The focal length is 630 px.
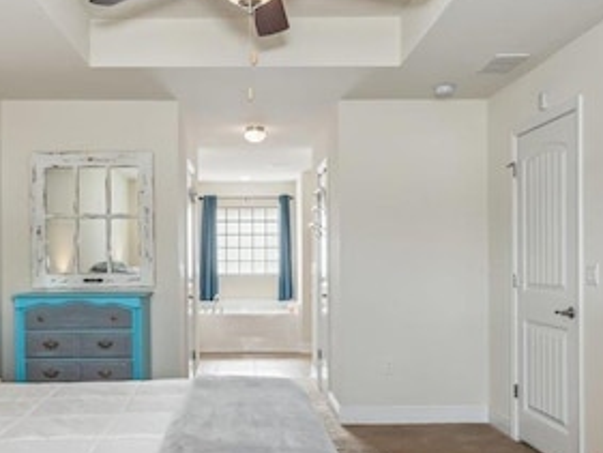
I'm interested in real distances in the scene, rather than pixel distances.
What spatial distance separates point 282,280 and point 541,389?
639cm

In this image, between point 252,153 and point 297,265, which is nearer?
point 252,153

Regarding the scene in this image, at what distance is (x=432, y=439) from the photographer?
4.17 metres

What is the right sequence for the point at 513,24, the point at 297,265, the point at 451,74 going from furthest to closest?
the point at 297,265
the point at 451,74
the point at 513,24

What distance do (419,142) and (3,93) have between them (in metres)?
2.98

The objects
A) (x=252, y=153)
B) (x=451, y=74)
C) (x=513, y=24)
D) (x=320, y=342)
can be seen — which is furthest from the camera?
(x=252, y=153)

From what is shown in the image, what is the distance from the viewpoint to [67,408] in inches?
78.8

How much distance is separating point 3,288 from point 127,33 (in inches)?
81.4

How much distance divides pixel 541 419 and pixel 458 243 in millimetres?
1363

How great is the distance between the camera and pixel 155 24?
12.3ft

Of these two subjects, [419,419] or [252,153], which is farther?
[252,153]

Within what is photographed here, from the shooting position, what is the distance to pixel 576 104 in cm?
347

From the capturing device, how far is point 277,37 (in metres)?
3.78

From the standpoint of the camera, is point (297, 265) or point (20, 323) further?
point (297, 265)

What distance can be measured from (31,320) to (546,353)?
3.13 meters

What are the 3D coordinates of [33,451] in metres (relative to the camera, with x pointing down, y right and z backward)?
(0.58, -0.69, -1.53)

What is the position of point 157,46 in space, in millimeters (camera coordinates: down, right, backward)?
(-1069, -869, -3737)

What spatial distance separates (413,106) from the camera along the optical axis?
4.70 metres

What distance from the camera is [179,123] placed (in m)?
4.64

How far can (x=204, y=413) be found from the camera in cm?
190

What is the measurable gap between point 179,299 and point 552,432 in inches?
104

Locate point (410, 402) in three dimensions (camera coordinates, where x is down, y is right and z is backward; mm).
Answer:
(1296, 787, -4596)

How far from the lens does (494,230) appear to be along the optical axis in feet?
14.9
